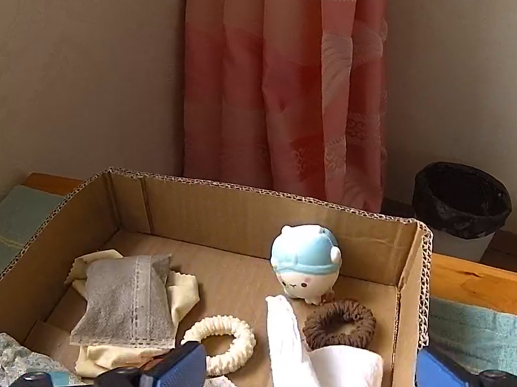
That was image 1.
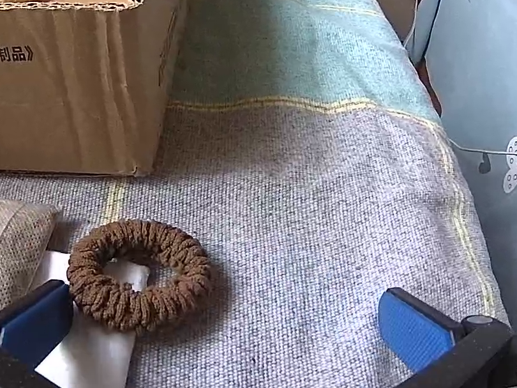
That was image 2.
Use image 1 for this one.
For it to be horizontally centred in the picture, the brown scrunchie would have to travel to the left.
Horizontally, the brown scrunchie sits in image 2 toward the left.
